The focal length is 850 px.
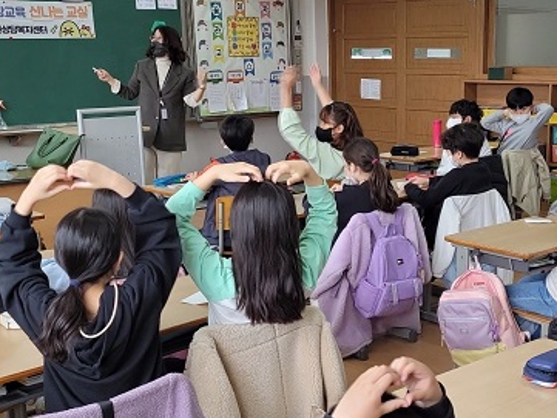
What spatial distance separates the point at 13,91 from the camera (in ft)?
25.4

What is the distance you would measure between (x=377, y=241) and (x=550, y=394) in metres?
2.21

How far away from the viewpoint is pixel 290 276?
2.35 meters

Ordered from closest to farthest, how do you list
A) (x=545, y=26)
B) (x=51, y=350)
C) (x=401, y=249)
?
(x=51, y=350) < (x=401, y=249) < (x=545, y=26)

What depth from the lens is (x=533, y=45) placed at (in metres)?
7.84

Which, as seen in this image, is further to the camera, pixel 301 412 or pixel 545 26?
pixel 545 26

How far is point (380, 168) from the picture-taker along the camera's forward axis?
167 inches

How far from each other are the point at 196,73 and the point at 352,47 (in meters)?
2.19

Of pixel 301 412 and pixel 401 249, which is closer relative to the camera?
pixel 301 412

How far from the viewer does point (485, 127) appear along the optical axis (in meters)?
6.80

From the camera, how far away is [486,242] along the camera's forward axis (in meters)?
3.85

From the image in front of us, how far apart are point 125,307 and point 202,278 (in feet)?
1.38

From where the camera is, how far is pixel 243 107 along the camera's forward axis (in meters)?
9.16

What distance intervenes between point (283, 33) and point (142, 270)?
7.59 m

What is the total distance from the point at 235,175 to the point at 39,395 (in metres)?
0.89

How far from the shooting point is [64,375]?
7.17ft

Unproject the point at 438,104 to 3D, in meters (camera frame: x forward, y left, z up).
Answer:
(8.65, -1.65, 1.08)

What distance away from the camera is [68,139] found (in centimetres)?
689

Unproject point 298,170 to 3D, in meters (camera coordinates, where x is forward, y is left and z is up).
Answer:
(2.66, -0.07, 0.12)

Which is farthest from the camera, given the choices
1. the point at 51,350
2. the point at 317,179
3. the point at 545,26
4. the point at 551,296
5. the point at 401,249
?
the point at 545,26

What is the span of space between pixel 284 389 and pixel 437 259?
250cm

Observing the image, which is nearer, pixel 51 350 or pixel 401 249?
pixel 51 350

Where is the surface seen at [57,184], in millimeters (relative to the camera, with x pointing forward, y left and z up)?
(2263, 557, 60)
